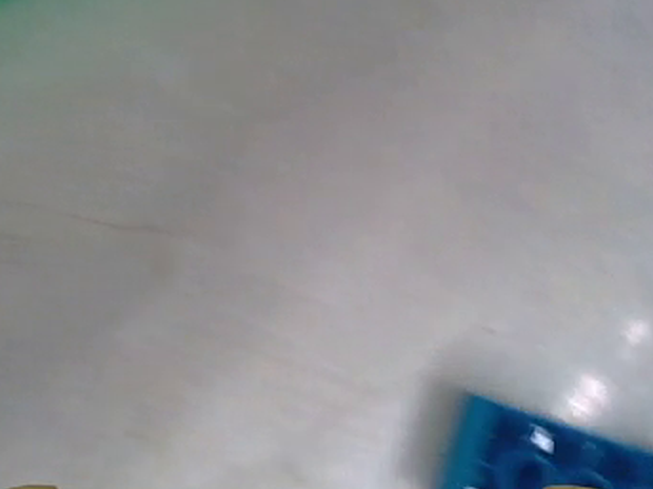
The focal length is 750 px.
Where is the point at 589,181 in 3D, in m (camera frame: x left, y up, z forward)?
(-0.075, 0.018, 0.218)

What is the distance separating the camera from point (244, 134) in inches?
8.05

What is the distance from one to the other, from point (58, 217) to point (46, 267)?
0.013m

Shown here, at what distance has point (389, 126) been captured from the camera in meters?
0.210

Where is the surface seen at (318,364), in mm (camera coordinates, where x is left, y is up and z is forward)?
(2, -33, 203)

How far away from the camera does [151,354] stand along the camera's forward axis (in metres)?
0.197

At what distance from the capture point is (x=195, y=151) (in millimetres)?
202

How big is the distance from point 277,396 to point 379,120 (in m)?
0.081

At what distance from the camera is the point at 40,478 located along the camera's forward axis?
191mm

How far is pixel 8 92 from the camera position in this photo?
196 mm

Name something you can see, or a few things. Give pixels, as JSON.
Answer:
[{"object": "blue lego", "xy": [573, 476]}]

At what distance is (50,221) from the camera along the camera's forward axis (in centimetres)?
19.6

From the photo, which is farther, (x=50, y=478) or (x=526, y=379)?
(x=526, y=379)

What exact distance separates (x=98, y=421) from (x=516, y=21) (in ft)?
0.530

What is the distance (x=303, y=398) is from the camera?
0.663 feet

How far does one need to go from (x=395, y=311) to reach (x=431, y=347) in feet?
0.047
